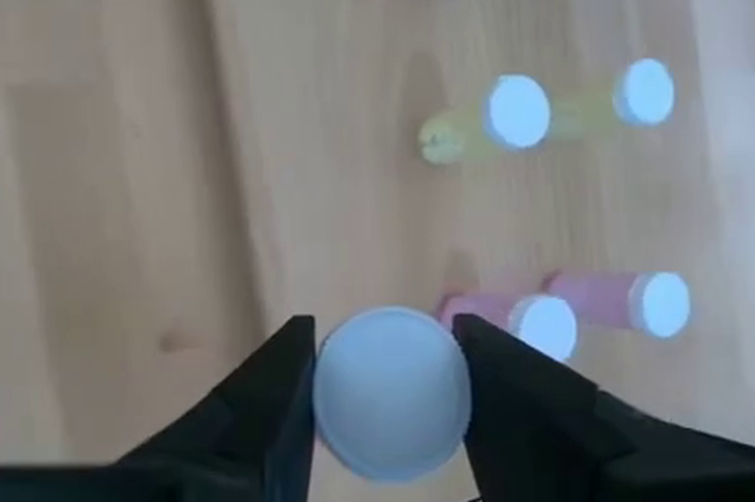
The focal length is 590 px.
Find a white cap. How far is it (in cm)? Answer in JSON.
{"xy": [392, 390], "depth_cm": 9.3}
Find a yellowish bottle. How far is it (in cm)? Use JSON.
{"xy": [494, 125], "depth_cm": 21.3}
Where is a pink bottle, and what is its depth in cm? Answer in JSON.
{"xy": [622, 300], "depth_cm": 24.5}
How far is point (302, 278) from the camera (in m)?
0.25
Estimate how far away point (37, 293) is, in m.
0.26
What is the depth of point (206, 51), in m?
0.28
